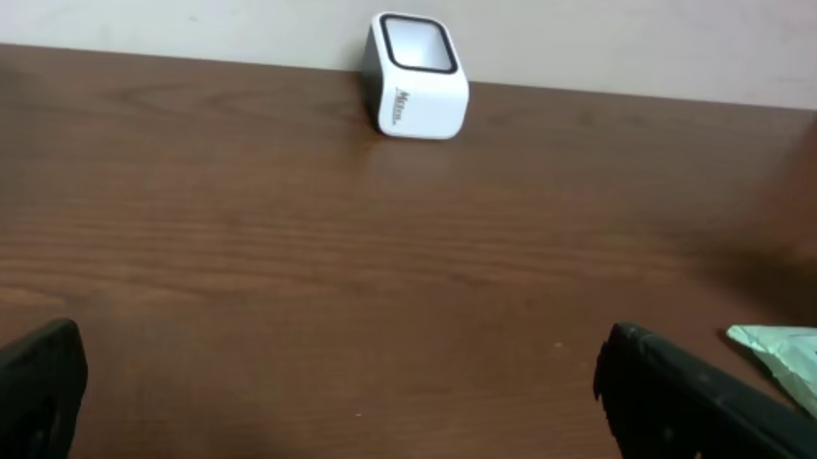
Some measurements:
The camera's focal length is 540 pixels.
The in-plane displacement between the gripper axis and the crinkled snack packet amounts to 29cm to the right and 18cm down.
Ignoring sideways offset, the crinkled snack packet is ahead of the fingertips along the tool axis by 17cm.
